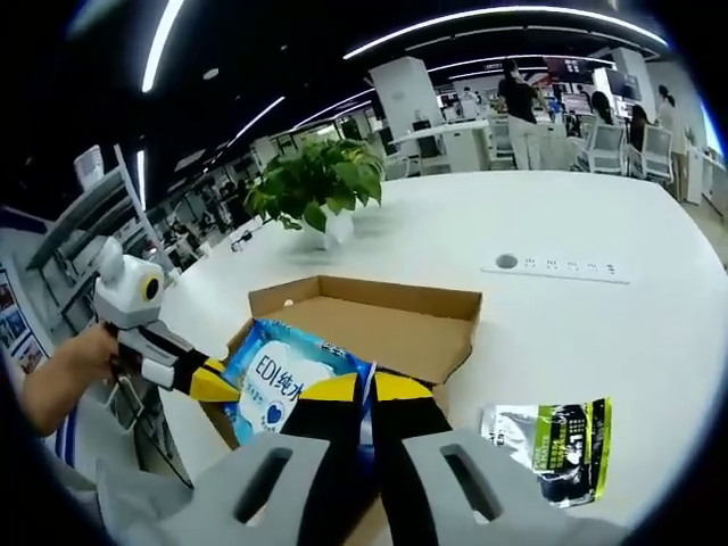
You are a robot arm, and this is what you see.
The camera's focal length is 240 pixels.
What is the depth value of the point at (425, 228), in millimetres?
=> 572 millimetres
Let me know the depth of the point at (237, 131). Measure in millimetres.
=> 4651 millimetres
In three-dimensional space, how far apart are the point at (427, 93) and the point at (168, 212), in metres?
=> 6.816 metres
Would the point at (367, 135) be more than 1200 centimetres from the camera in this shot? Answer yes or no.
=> no
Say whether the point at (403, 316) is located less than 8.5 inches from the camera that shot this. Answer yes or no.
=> no
